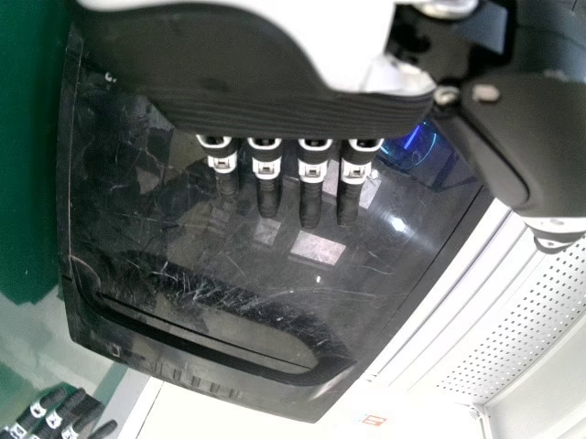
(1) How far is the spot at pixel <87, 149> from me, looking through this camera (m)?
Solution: Roughly 0.191 m.
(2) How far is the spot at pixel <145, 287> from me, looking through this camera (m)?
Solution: Roughly 0.241 m.
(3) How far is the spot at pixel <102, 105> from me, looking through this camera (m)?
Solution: Roughly 0.176 m.
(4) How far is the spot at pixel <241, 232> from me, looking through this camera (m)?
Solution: Roughly 0.211 m.
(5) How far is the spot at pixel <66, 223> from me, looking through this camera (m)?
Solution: Roughly 0.219 m.
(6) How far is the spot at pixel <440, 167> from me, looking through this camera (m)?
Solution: Roughly 0.183 m.
